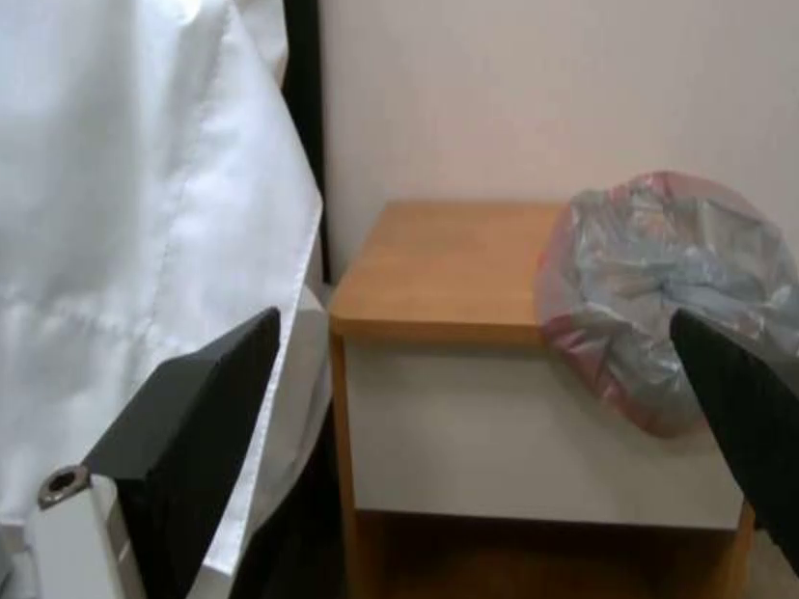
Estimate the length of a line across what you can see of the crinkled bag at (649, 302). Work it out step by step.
Physical size ≈ 18.8 cm
Edges: (571, 364), (761, 215)
Size in pixels = √((761 − 571)² + (364 − 215)²) = 241 px
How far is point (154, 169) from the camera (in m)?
0.13
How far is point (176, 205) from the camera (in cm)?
13.7
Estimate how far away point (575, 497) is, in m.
0.43
